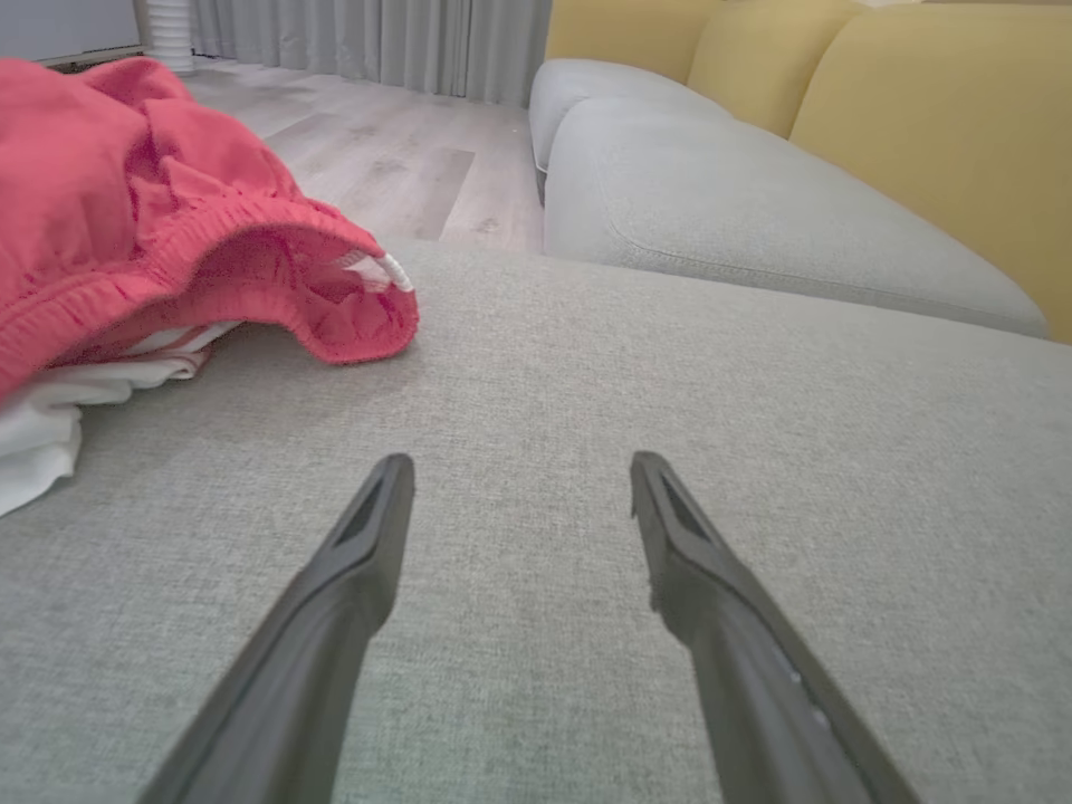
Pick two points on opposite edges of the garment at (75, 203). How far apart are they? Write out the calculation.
True span ~ 10.5 cm
Opposite edges: (49, 71), (107, 360)
Apparent span = sqrt((107 - 49)**2 + (360 - 71)**2) = 295 px
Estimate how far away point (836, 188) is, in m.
0.791
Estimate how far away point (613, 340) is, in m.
0.282
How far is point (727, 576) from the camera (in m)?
0.075
